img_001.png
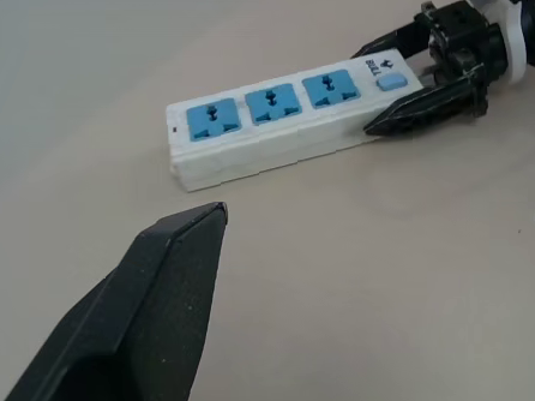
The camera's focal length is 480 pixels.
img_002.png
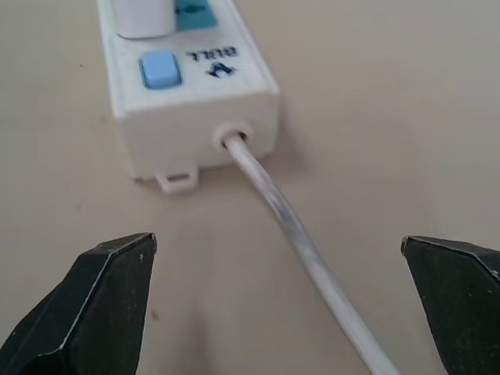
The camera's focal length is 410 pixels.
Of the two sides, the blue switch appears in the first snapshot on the right.
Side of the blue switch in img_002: left.
